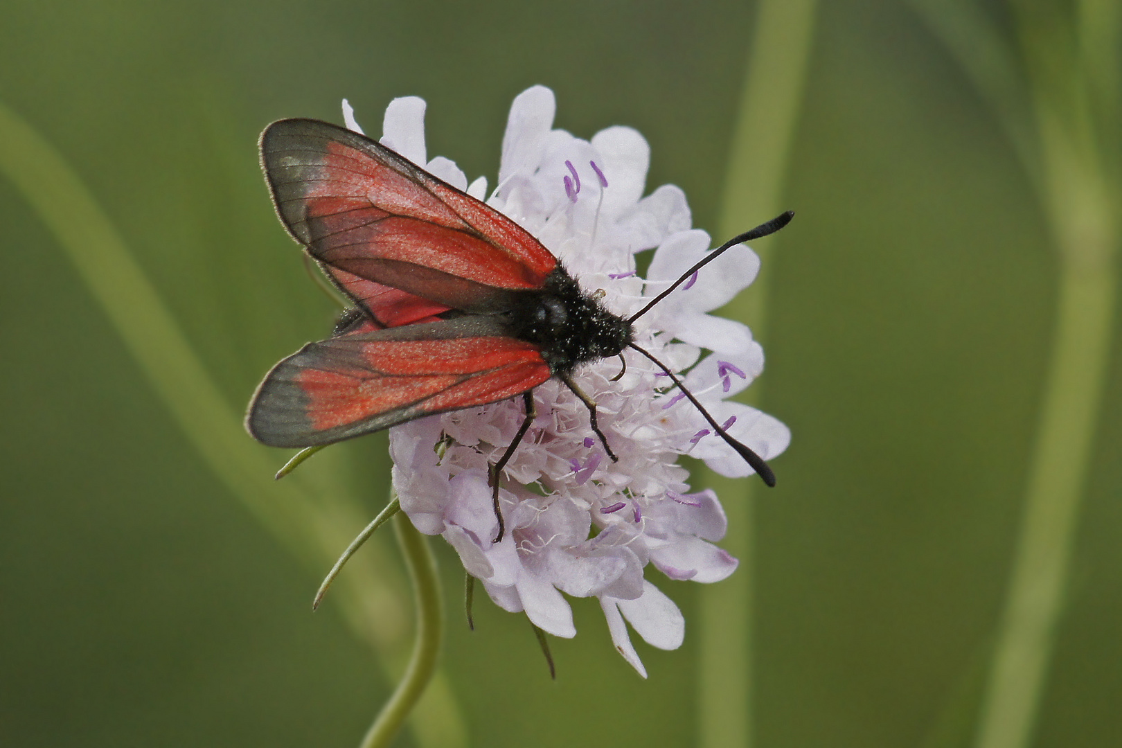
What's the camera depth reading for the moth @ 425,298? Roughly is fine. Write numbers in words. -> Eight centimetres
